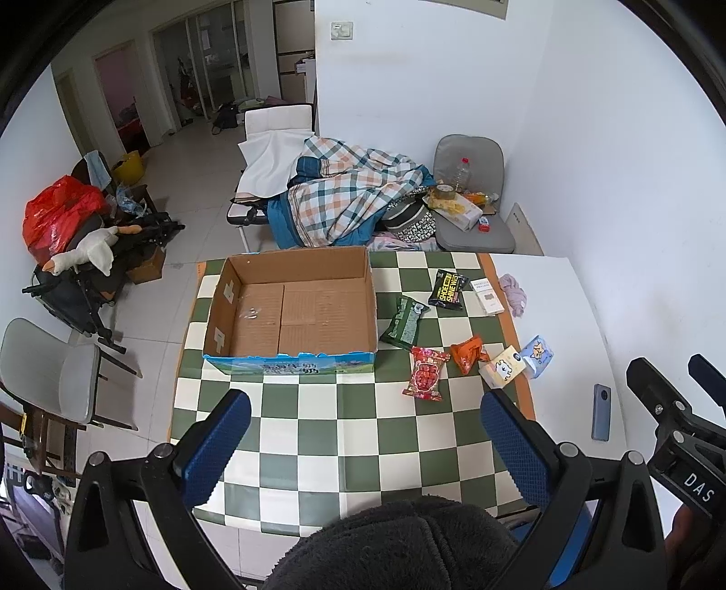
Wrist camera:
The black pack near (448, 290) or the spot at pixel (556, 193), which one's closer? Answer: The black pack near (448, 290).
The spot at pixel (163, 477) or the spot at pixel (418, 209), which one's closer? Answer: The spot at pixel (163, 477).
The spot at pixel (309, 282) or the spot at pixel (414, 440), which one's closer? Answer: The spot at pixel (414, 440).
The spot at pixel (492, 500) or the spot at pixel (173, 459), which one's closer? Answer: The spot at pixel (173, 459).
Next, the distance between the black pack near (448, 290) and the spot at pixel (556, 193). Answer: ~735 mm.
